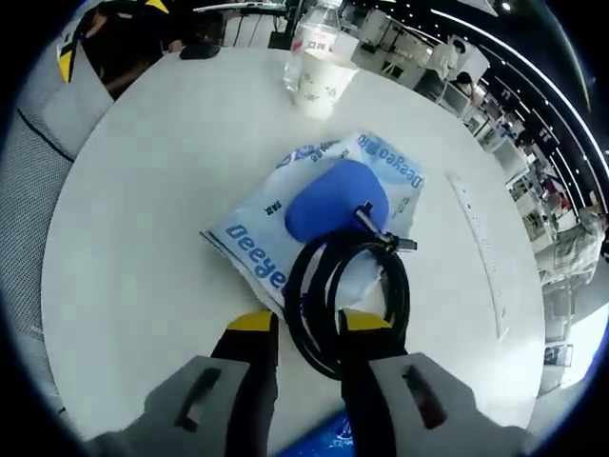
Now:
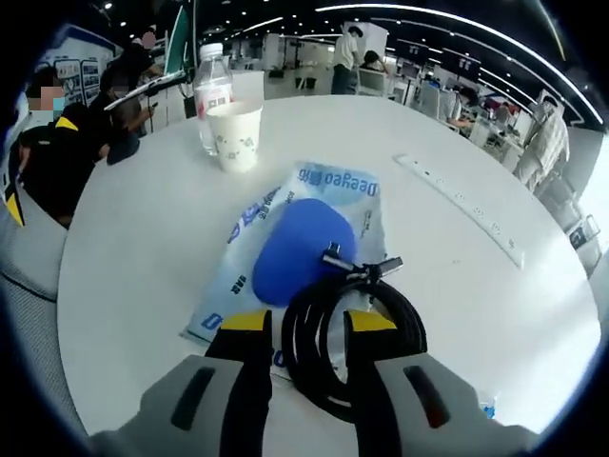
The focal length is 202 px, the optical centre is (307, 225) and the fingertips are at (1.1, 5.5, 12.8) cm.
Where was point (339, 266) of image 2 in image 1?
[367, 224]
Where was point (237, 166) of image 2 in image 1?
[311, 108]
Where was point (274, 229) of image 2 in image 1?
[321, 176]
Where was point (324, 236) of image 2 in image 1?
[363, 197]
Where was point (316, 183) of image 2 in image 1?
[371, 152]
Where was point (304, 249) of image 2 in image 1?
[341, 200]
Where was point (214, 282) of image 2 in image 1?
[250, 198]
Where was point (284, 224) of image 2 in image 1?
[331, 174]
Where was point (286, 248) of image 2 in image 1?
[327, 194]
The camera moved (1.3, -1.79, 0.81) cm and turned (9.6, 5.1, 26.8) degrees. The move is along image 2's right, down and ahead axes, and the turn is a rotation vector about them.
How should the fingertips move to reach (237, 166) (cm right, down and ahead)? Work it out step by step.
Same point in image 1: (311, 108)
Lens distortion: too large to triangulate
Estimated depth: about 24.1 cm
Right of the camera: about -9.0 cm
Down from the camera: about -7.6 cm
Offset = (right, down, depth) - fingertips = (-9.0, -7.6, 24.1) - (1.1, 5.5, 12.8) = (-10.1, -13.1, 11.3) cm
Between the fingers? no
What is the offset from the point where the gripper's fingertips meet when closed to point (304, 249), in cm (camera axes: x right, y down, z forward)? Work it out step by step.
Same point in image 1: (341, 200)
Lens distortion: too large to triangulate
Estimated depth: about 15.8 cm
Right of the camera = (x - centre x) * depth / focal length = (304 - 307) * 15.8 / 202 = -0.2 cm
Down from the camera = (y - centre y) * depth / focal length = (249 - 225) * 15.8 / 202 = 1.9 cm
Offset = (right, down, depth) - fingertips = (-0.2, 1.9, 15.8) - (1.1, 5.5, 12.8) = (-1.3, -3.6, 3.0) cm
Between the fingers? no
